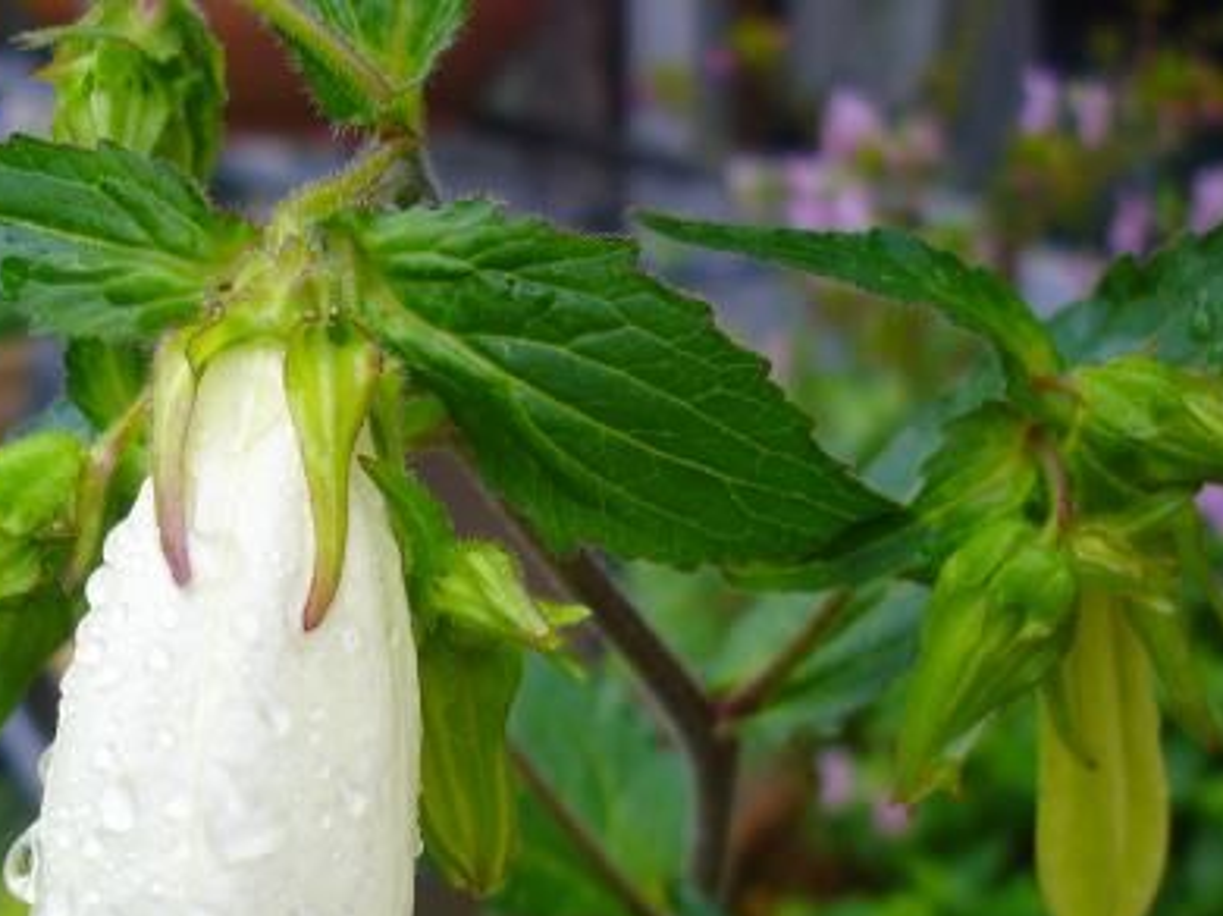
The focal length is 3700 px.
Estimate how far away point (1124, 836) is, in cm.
23.9
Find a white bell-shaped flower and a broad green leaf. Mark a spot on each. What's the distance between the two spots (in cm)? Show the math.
White bell-shaped flower: at (224, 911), depth ≈ 19.8 cm
Broad green leaf: at (603, 393), depth ≈ 21.8 cm
Offset in the image plane ≈ 3.7 cm
Depth offset = 21.8 - 19.8 = 2.0 cm
Total distance = √(offset in the image plane² + depth offset²) = √(3.7² + 2.0²) = 4.2 cm
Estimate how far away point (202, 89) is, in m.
0.236
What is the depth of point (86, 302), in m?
0.220
